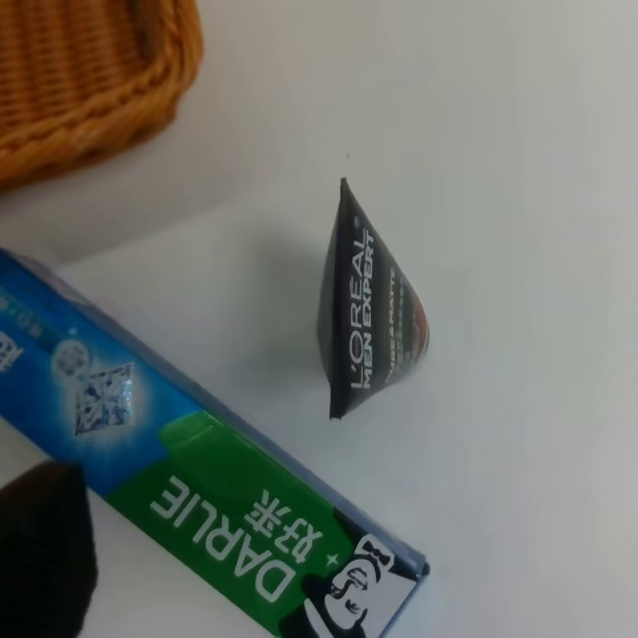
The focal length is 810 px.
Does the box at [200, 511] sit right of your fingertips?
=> No.
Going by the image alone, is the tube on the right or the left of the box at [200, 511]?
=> Right.
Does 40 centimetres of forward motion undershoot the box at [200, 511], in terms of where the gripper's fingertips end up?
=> No.
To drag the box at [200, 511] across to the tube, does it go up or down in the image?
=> Up.
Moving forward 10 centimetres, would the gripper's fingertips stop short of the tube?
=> Yes.
